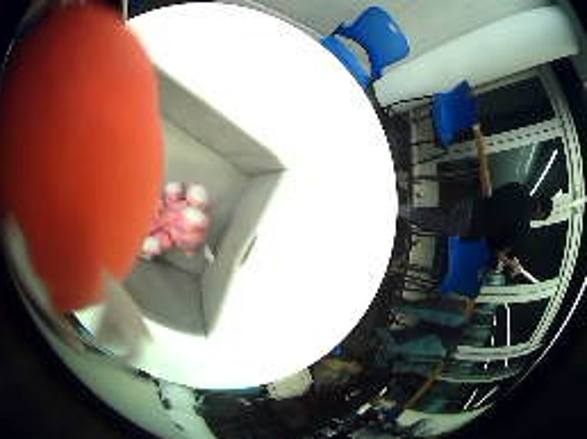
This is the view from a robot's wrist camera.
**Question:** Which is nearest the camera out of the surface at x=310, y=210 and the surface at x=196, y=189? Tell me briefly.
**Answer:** The surface at x=196, y=189 is closer.

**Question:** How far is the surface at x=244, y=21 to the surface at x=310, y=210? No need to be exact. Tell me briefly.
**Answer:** My estimate is 53 cm.

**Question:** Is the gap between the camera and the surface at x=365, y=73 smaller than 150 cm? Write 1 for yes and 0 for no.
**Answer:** 1

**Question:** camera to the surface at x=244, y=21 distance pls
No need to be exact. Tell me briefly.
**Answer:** The surface at x=244, y=21 sits about 22 cm away.

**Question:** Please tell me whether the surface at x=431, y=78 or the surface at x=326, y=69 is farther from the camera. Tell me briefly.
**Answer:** The more distant is the surface at x=431, y=78.

